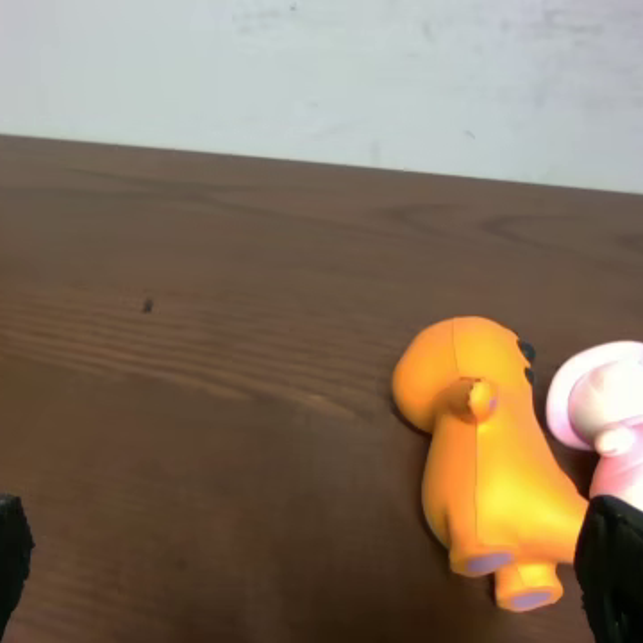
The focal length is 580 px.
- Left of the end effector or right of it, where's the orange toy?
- right
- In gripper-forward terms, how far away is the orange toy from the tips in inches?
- 3.9 inches
